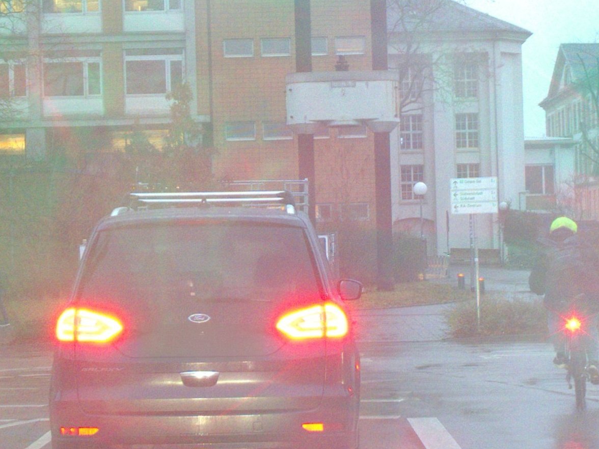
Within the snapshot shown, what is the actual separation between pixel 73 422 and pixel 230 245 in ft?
4.28

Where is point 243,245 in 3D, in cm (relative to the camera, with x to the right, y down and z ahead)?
(-31, 11, 960)

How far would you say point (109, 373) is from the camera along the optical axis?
376 inches

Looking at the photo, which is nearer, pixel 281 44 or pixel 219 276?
pixel 219 276

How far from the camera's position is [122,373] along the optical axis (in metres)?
9.60

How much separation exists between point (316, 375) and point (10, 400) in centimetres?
196

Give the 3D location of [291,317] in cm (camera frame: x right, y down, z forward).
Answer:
(-5, 51, 966)

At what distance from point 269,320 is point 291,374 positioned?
1.04 feet

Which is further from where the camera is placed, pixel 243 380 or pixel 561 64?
pixel 561 64

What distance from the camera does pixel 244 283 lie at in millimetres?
9597

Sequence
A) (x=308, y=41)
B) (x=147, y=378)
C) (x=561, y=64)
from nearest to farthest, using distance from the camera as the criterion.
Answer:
(x=147, y=378)
(x=561, y=64)
(x=308, y=41)

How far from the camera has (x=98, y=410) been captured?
954 cm

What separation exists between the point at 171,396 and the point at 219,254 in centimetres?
82

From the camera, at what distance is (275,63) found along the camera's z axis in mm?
76207

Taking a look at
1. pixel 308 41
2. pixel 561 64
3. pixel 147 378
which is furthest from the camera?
pixel 308 41

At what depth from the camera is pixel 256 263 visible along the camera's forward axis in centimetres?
964

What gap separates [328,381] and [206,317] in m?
0.76

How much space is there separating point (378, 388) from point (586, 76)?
4.80 m

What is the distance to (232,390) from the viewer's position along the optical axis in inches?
375

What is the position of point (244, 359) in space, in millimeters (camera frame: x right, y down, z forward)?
(-301, 736, 9547)

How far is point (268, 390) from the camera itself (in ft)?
31.3

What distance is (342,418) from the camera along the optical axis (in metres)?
9.61

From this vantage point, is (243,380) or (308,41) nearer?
(243,380)
